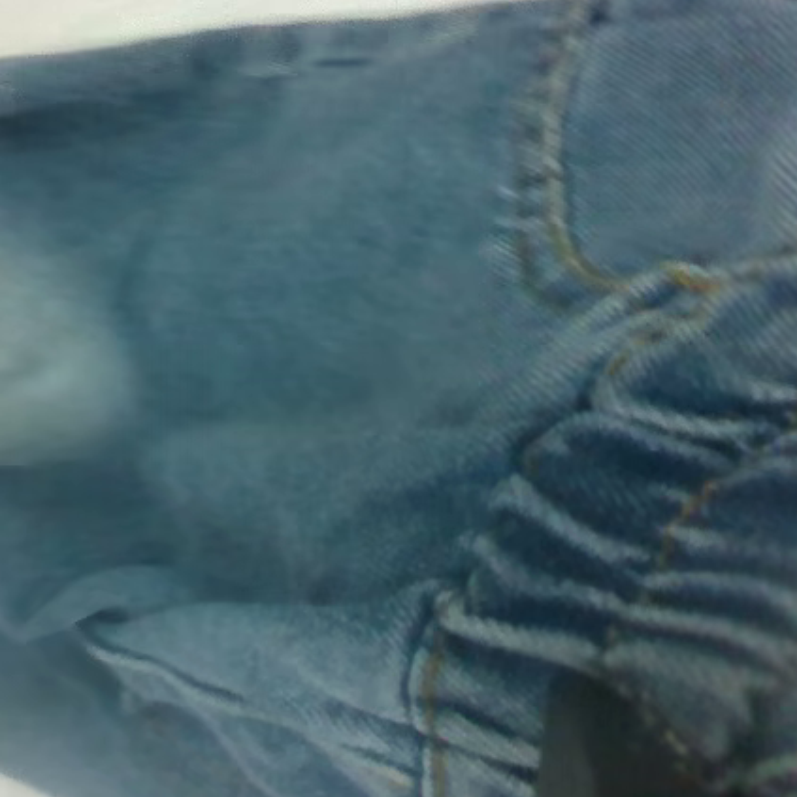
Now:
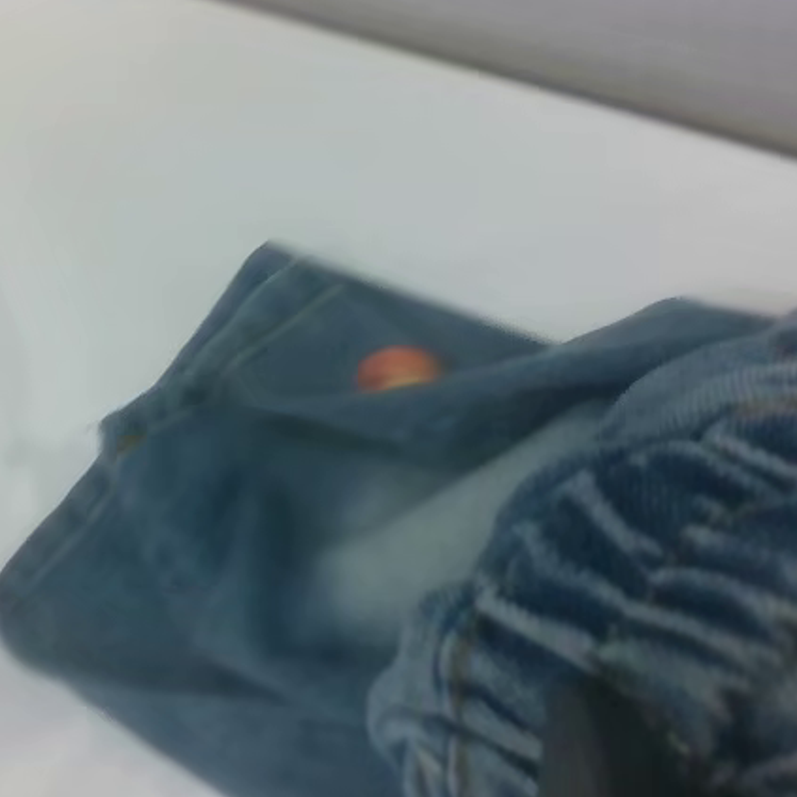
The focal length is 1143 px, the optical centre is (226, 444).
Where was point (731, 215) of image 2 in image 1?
[119, 12]
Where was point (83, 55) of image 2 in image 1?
out of view
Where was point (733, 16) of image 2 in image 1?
out of view
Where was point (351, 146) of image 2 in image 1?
out of view
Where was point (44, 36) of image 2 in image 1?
out of view
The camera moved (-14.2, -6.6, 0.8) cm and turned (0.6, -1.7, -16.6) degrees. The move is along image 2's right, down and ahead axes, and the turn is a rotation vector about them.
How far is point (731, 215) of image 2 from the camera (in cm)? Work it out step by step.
In image 1: (119, 12)
Lens distortion: small
Corrected for the turn = (119, 12) rotated by (-0.6, 1.7, 16.6) degrees = (278, 18)
Parallax in x = 278 − 731 = -453 px
Pixels from centre = 278 − 226 = 52 px
Depth = (focal length × move right − pixels from centre × move ahead) ÷ parallax = (1143 × (-14.2) − 52 × 0.8) ÷ (-453) = (-16230.6 − 41.6) ÷ (-453) = -16272.2 ÷ (-453) = 35.9 cm
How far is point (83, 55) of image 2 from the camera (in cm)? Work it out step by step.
In image 1: out of view, so can't triangulate
Depth ≈ 53.4 cm
